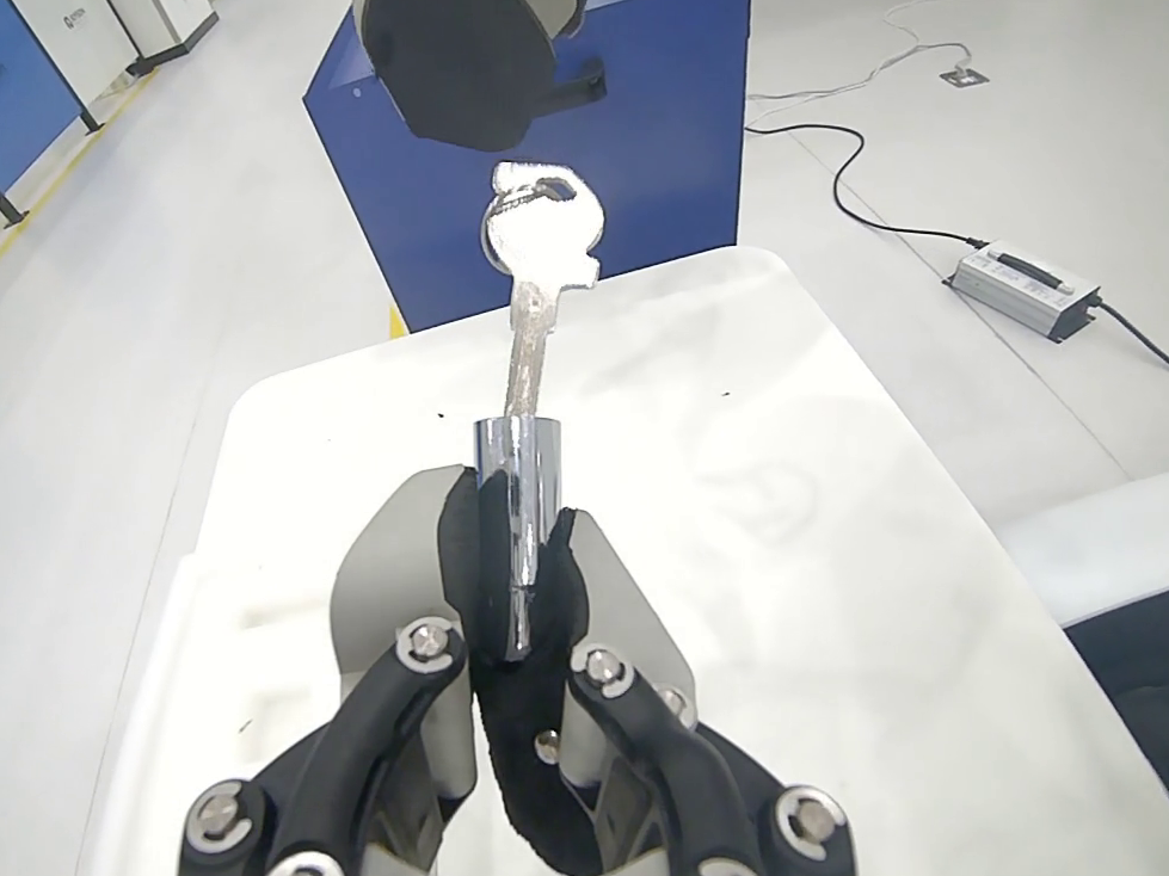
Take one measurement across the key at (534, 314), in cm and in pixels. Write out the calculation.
True size ≈ 5.7 cm
Edge pixels: (524, 415), (549, 165)
Size in the image = √((549 - 524)² + (415 - 165)²) = 251 px
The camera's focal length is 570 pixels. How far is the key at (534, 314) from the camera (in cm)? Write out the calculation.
Depth = focal length · true size / size in the image = 570 · 5.7 / 251 = 12.9 cm
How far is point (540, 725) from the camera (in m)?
0.107
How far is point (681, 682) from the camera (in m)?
0.092
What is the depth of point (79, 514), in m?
1.549
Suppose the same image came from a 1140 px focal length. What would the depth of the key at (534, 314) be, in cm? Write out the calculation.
Depth = focal length · true size / size in the image = 1140 · 5.7 / 251 = 25.9 cm
